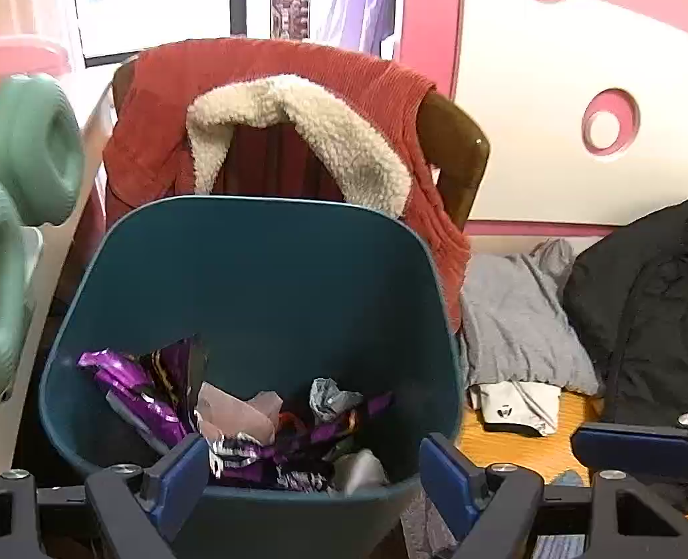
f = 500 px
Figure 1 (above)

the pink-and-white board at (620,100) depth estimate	614mm
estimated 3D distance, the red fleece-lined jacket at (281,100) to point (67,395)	332mm
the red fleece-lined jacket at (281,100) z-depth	454mm
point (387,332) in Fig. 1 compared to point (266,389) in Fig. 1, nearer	point (387,332) in Fig. 1
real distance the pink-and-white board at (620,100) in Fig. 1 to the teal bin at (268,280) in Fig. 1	580mm
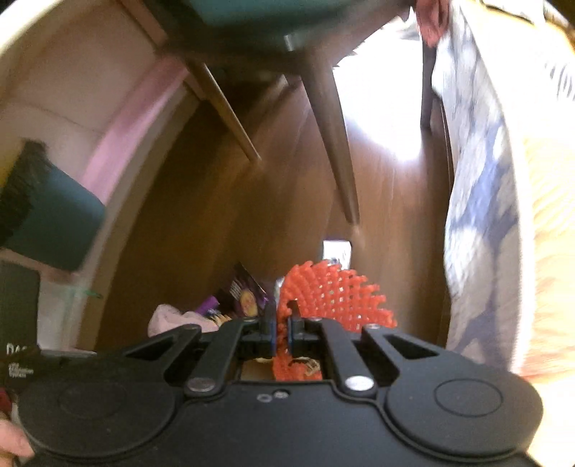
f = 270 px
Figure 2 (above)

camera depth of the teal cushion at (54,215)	385mm
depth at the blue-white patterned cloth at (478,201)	211mm
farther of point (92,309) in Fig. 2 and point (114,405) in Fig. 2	point (92,309) in Fig. 2
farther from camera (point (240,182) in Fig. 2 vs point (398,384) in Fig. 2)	point (240,182) in Fig. 2
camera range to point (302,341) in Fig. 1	432mm
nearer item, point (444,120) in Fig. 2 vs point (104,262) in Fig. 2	point (444,120) in Fig. 2
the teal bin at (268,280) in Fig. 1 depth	393mm
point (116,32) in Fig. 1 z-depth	1973mm
